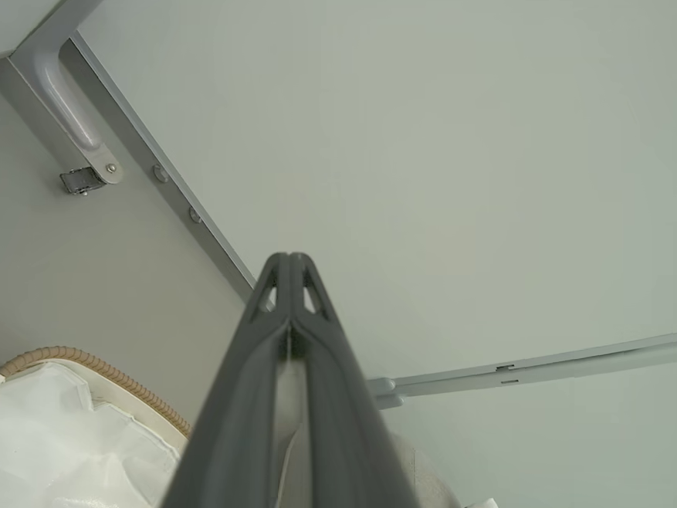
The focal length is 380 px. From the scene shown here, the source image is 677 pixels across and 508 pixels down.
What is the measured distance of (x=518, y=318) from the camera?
0.78m

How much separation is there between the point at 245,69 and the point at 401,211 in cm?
33.4

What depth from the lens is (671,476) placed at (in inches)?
41.02

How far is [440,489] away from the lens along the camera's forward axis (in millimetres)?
625

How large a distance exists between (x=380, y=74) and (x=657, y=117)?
0.36 metres

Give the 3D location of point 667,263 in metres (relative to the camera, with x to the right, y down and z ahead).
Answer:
(0.528, 0.015, 0.671)

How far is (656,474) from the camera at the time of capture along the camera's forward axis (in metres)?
1.04

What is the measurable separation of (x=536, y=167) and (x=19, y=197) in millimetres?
727

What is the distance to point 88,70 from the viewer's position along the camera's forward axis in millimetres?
562

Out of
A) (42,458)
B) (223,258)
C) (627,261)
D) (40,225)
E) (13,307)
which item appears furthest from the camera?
(223,258)

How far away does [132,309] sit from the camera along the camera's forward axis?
0.56 m

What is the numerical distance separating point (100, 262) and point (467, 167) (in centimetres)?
57.5

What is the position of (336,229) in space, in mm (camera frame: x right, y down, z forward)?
(-4, -44, 683)

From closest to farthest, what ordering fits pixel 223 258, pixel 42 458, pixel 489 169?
pixel 42 458, pixel 489 169, pixel 223 258

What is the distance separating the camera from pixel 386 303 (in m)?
0.78

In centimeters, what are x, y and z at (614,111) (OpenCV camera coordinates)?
(35.4, -18.5, 52.5)

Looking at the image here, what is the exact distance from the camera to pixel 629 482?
42.42 inches

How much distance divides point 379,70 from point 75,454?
60.5cm

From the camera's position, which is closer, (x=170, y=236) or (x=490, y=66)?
(x=490, y=66)

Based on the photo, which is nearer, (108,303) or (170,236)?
(108,303)

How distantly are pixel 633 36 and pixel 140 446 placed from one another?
0.76 meters

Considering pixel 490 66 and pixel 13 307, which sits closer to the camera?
pixel 13 307

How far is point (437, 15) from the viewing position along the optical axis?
18.56 inches
